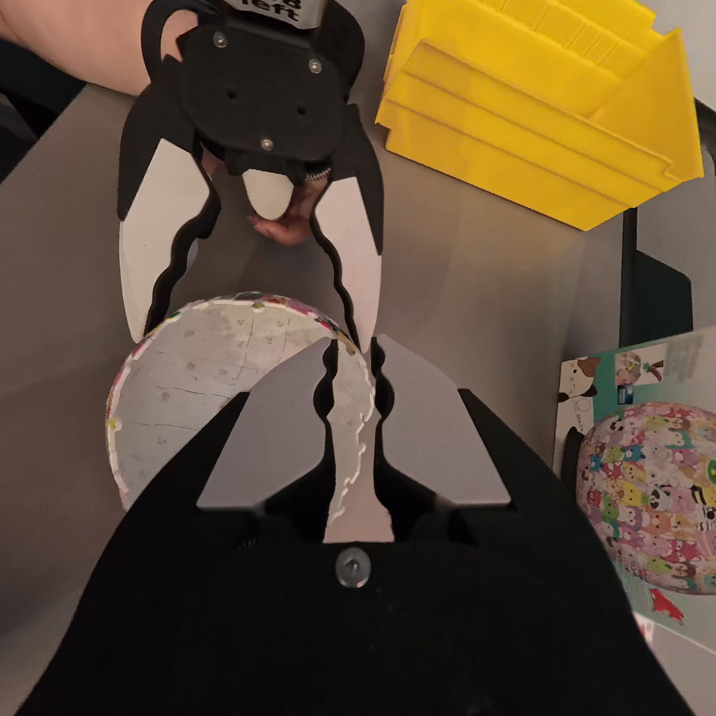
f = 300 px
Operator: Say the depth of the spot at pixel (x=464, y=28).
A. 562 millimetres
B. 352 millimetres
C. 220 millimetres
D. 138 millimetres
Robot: B
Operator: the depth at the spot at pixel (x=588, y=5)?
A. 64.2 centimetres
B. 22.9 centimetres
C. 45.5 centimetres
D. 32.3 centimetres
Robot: D
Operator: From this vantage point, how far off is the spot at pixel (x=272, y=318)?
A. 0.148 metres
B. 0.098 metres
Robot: A
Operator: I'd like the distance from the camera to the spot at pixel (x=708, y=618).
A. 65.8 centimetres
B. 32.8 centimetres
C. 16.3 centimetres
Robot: C
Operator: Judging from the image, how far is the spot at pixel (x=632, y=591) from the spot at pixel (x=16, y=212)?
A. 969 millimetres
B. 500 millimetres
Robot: B
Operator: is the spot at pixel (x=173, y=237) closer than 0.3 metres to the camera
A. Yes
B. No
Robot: A
